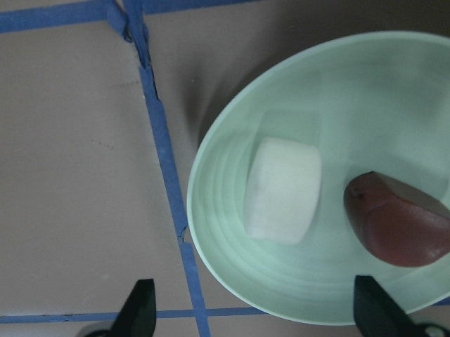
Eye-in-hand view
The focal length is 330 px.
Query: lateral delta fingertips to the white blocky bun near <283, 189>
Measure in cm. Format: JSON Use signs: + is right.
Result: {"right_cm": 1.7}
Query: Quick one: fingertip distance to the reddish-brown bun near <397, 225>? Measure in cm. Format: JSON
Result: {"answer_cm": 8.3}
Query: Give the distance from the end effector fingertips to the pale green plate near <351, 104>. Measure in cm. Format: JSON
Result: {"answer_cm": 11.0}
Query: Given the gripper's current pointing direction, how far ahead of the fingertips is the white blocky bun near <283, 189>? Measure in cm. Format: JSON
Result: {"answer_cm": 1.4}
